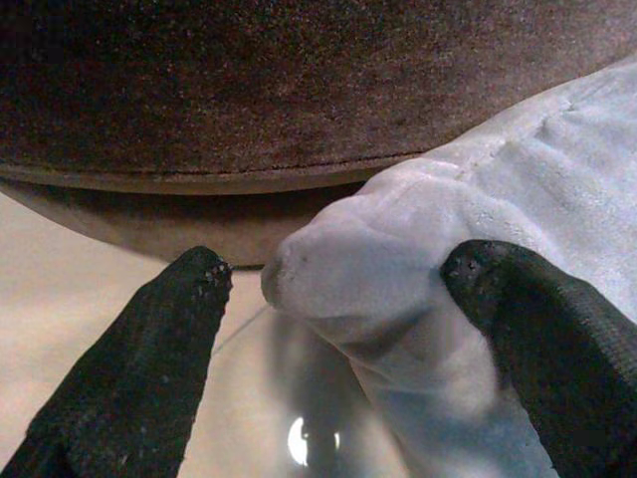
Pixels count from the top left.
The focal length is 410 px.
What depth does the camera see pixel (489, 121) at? 13.7 cm.
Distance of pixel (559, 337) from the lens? 7.1 cm.
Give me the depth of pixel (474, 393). 9.6 cm.
